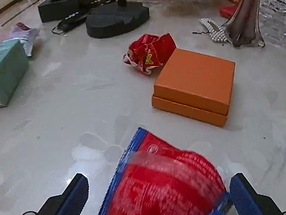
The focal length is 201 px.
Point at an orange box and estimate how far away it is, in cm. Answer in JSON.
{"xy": [197, 85], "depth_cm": 17.5}
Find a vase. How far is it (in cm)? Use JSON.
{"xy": [249, 3], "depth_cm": 23.9}
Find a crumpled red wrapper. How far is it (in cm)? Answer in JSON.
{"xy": [151, 53], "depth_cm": 20.6}
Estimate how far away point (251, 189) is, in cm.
9.0
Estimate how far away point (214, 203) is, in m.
0.110
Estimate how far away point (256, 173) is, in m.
0.152
